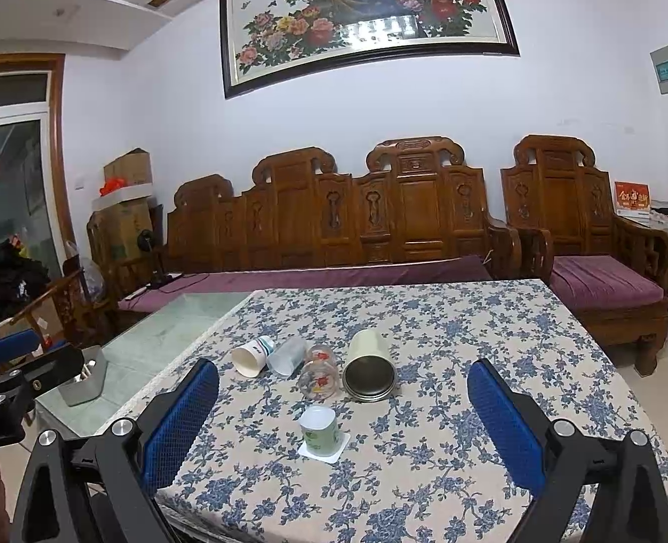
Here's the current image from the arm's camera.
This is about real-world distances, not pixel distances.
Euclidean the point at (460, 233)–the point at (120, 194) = 218 cm
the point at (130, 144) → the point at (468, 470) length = 295 cm
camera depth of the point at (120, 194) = 172 cm
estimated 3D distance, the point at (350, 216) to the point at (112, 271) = 157 cm
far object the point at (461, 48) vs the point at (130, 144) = the point at (130, 144)
